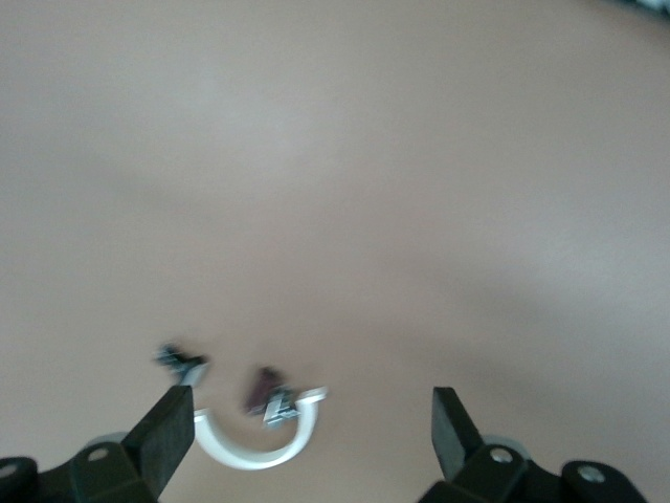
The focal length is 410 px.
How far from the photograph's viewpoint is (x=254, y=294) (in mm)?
544

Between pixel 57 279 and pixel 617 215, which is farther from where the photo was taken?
pixel 57 279

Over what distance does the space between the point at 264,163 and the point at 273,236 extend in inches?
3.67

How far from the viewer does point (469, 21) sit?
472 millimetres

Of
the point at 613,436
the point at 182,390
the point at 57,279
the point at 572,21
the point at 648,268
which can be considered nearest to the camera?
the point at 182,390

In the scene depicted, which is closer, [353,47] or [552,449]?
[353,47]

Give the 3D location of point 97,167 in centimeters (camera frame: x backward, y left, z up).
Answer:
(-53.9, 32.2, 11.9)

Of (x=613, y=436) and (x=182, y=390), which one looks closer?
(x=182, y=390)

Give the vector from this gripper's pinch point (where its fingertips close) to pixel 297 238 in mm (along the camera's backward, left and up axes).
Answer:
(-364, 42, 85)

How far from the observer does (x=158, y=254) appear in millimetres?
549

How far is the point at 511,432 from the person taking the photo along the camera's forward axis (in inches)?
21.23

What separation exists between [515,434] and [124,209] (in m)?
0.607

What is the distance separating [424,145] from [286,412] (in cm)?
39.4

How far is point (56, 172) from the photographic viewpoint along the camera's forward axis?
21.46 inches

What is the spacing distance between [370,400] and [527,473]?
18.60 inches

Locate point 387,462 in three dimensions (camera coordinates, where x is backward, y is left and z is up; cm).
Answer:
(-56.2, -6.9, -28.7)

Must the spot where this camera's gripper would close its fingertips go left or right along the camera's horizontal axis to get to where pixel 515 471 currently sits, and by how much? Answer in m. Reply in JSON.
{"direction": "right", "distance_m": 0.054}

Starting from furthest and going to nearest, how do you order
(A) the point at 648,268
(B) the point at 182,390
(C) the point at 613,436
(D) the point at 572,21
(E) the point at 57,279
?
(E) the point at 57,279, (C) the point at 613,436, (A) the point at 648,268, (D) the point at 572,21, (B) the point at 182,390

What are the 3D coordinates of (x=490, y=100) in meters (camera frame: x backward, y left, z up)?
(-0.483, -0.182, 0.186)

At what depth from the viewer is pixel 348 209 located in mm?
517

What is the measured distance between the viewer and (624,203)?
485 millimetres

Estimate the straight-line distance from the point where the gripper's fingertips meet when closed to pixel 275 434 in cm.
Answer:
45.6

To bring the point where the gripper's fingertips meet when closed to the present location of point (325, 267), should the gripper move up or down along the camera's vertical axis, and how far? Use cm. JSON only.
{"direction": "up", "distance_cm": 4.7}

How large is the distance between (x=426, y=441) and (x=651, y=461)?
0.953 ft

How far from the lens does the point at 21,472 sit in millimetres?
100

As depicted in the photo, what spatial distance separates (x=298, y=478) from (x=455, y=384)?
10.33 inches

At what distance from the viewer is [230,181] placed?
0.526m
